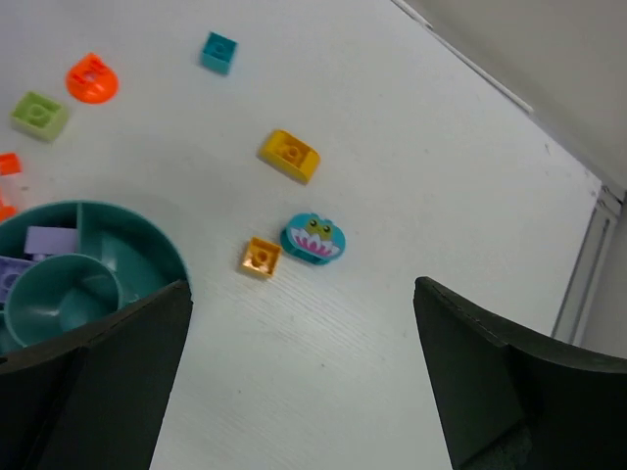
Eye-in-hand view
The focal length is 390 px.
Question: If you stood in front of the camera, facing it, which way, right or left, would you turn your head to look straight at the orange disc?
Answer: right

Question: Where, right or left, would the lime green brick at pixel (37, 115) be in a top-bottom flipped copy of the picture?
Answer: left

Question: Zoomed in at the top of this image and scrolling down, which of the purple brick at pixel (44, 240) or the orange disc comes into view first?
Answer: the orange disc

